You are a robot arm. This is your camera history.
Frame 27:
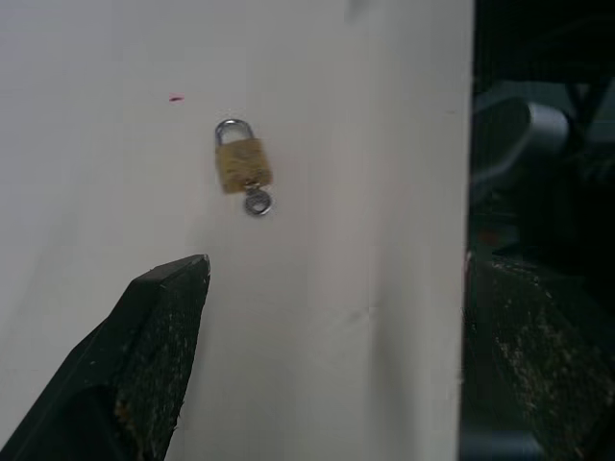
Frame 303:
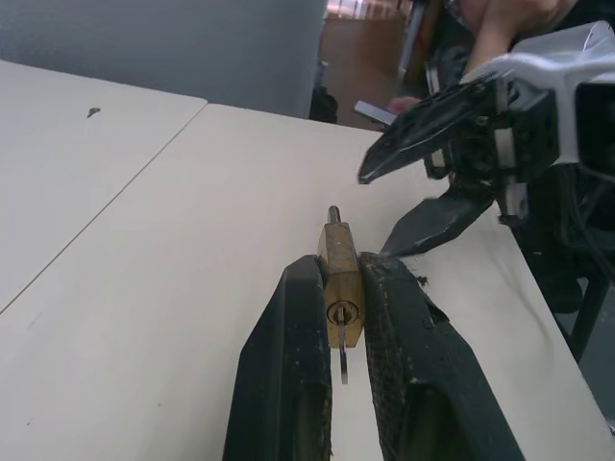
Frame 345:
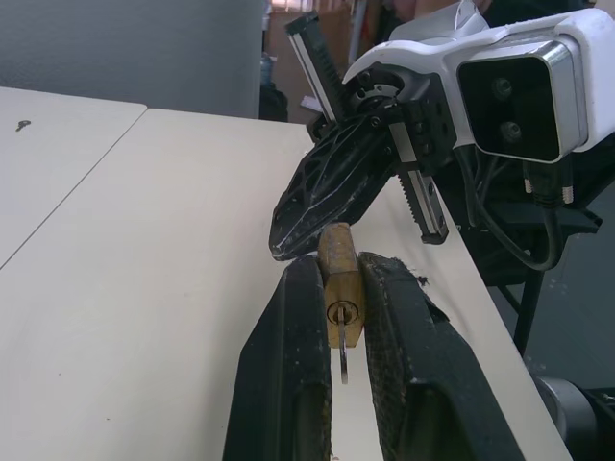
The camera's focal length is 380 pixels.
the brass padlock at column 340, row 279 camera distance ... 9.4cm
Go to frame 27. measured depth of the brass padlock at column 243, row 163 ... 17.6cm
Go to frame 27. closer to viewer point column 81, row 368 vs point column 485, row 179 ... Point column 81, row 368
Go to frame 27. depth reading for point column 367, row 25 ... 23.6cm
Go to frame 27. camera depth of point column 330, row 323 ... 15.5cm
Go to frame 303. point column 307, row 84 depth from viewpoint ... 84.1cm
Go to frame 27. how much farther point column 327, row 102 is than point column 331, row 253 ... 3.7cm
